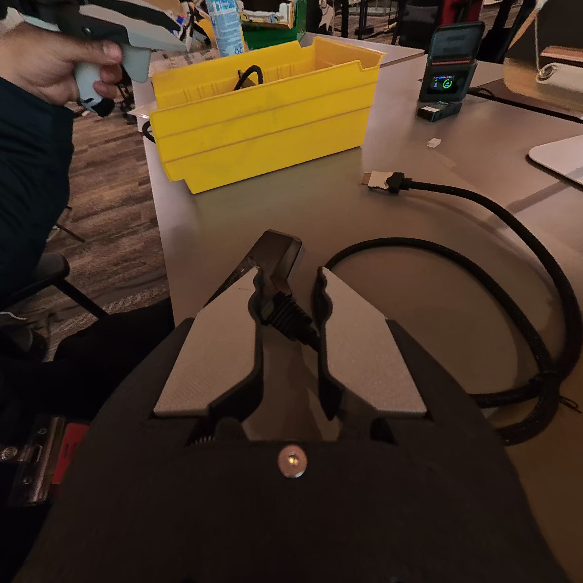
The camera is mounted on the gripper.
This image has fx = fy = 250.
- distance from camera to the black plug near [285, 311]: 16.4 cm
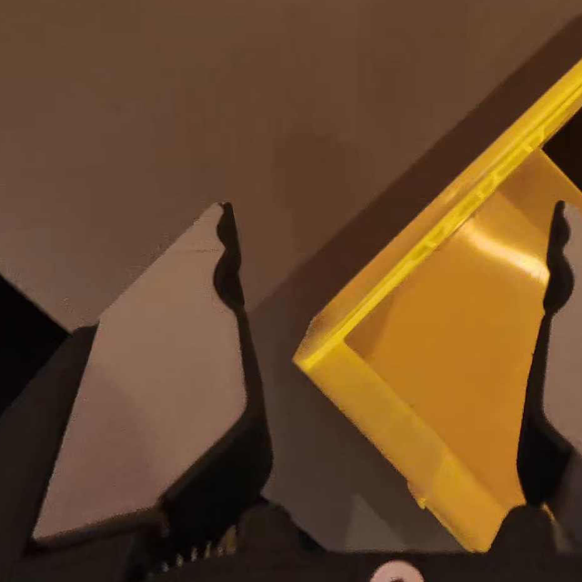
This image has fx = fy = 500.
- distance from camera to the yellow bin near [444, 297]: 21.9 cm
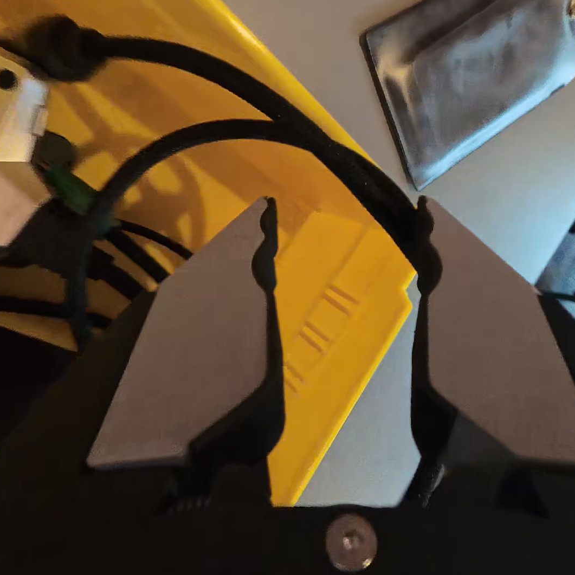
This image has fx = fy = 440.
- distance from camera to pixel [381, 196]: 12.2 cm
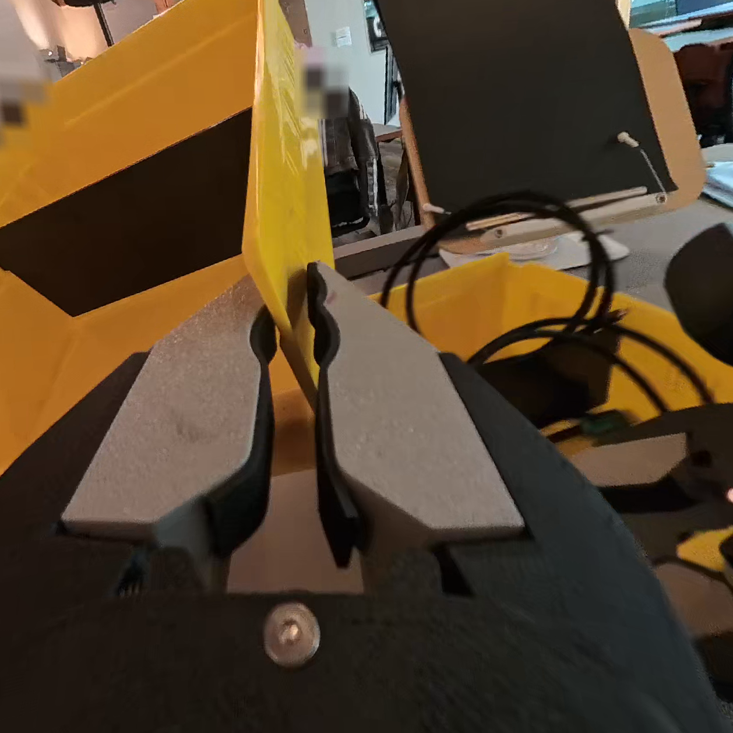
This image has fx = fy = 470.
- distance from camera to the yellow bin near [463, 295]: 48.2 cm
